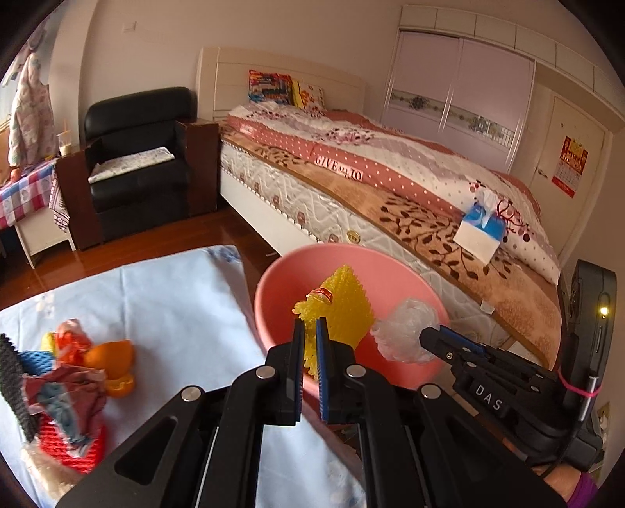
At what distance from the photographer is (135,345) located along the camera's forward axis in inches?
7.73

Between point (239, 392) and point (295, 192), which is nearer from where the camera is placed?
point (239, 392)

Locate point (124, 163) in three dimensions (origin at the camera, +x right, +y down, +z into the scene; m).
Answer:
(-1.007, -0.551, 0.917)

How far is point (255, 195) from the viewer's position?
100.8cm

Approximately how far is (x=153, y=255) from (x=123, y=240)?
270 mm

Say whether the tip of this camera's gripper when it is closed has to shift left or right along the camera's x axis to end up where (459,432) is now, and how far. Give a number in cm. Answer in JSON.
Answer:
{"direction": "right", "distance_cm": 4.4}

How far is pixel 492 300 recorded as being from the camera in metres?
0.37

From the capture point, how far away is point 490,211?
0.40m

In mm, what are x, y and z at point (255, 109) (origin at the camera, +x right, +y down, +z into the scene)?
(-336, -941, 1208)

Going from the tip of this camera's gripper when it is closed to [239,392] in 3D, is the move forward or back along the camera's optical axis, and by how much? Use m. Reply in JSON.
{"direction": "back", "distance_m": 0.065}

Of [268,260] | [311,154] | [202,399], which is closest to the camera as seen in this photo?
[202,399]

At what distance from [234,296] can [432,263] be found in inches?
15.88

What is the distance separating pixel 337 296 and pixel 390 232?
0.42m

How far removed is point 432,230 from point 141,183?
4.066ft

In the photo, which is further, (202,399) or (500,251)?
(500,251)

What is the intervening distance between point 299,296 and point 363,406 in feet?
0.89

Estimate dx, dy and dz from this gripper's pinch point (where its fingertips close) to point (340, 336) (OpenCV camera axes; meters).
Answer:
(0.019, 0.011, 0.021)

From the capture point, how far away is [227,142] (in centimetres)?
107.8

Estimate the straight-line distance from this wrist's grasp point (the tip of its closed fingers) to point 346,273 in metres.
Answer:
0.06

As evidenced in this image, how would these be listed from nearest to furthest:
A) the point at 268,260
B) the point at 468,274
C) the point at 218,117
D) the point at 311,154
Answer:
the point at 468,274, the point at 311,154, the point at 268,260, the point at 218,117

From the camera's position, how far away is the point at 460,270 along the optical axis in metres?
0.43

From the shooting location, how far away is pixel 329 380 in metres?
0.07

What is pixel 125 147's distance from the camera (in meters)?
1.04

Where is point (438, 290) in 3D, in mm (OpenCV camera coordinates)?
(286, 56, 487)

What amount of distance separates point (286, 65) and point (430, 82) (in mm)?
1733

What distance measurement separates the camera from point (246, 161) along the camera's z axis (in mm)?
982

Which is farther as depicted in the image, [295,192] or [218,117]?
[218,117]
